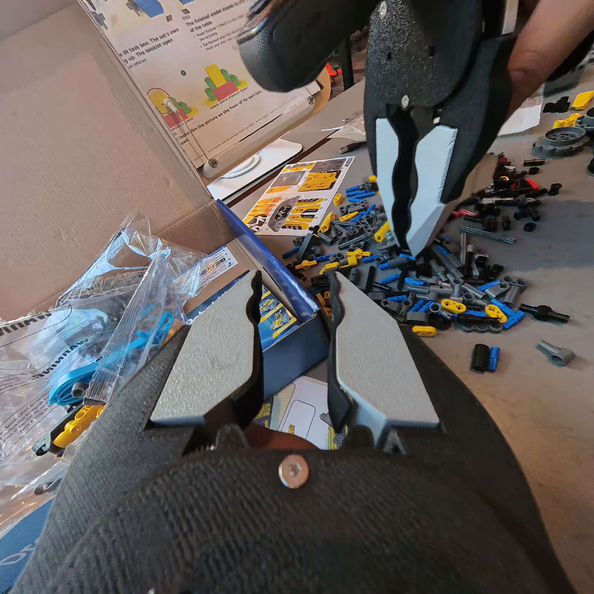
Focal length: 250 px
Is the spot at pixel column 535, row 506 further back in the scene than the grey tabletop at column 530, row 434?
no
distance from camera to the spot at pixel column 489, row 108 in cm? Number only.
11.3
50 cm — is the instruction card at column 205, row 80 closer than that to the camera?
yes
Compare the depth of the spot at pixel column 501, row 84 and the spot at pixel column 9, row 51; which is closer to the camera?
spot at pixel column 501, row 84
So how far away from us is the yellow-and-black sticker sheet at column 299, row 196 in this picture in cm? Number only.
36.8
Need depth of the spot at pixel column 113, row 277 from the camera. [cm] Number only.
26.0
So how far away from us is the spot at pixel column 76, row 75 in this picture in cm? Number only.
26.2
